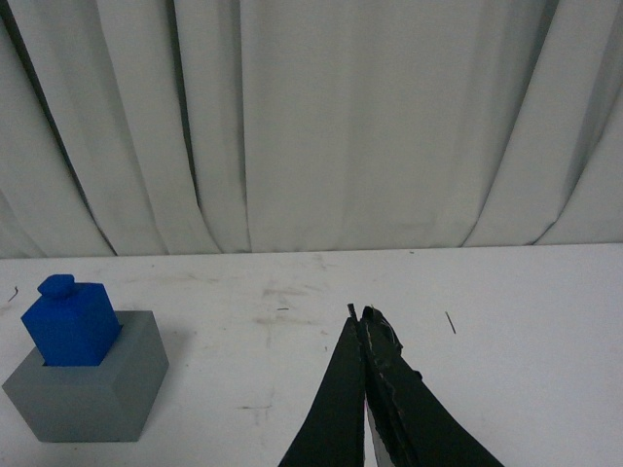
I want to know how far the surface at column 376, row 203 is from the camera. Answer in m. 0.550
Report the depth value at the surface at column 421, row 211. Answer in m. 0.561
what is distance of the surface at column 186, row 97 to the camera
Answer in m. 0.450
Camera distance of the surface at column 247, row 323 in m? 0.476
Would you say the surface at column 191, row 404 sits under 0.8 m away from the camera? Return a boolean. true
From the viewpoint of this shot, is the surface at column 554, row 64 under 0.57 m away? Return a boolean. true
